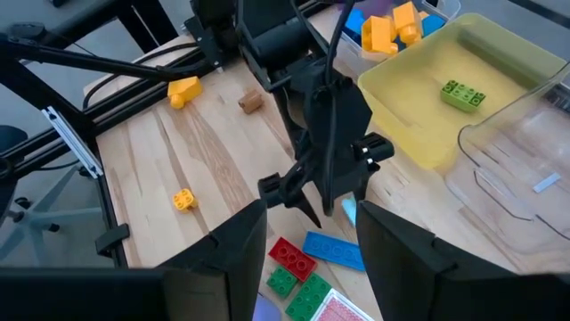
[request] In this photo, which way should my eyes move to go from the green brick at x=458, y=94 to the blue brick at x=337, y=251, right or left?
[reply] left
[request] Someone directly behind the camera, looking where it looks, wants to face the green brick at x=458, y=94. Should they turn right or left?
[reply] right
